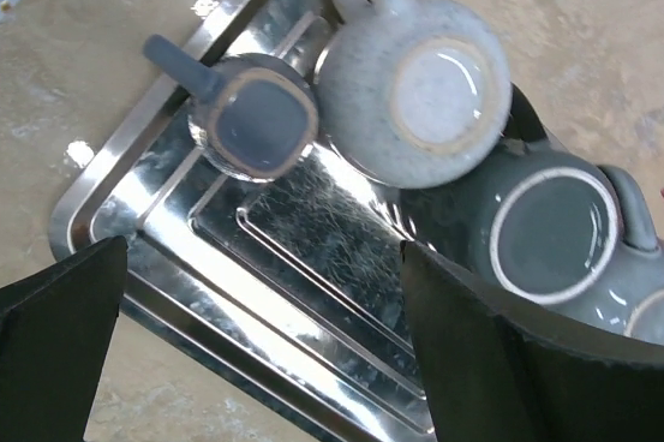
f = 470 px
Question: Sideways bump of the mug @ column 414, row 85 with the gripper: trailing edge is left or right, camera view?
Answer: left

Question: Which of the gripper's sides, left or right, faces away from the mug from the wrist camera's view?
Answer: left

